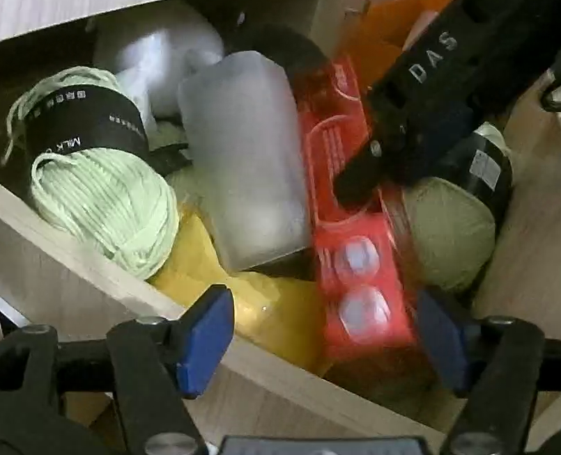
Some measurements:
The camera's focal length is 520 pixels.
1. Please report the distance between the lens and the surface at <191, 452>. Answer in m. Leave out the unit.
0.067
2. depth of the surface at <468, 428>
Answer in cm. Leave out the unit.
6.8
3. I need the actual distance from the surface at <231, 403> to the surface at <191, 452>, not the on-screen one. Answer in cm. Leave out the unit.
14.5
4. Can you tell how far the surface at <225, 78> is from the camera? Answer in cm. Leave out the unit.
29.2
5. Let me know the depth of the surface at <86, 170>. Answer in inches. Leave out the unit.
9.4
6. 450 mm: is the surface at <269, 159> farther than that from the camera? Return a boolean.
False
